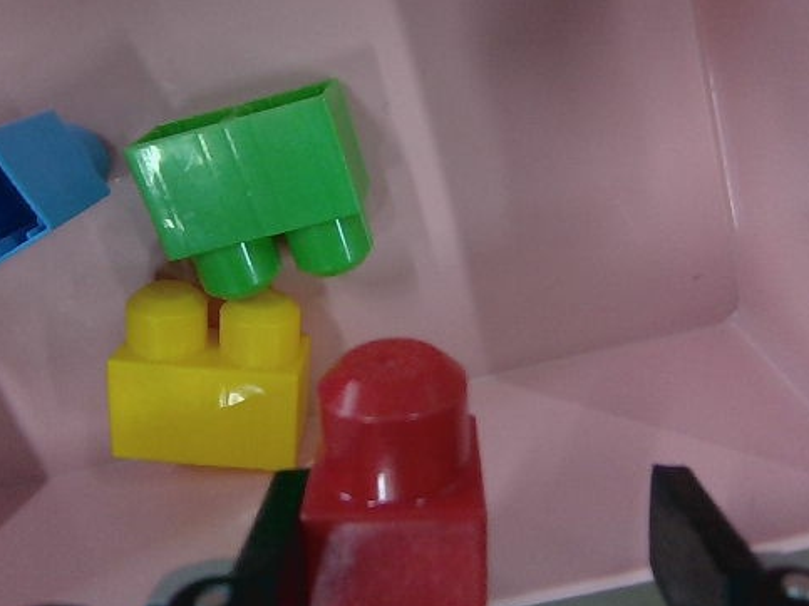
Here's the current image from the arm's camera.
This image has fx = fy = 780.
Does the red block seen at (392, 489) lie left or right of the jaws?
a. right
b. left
b
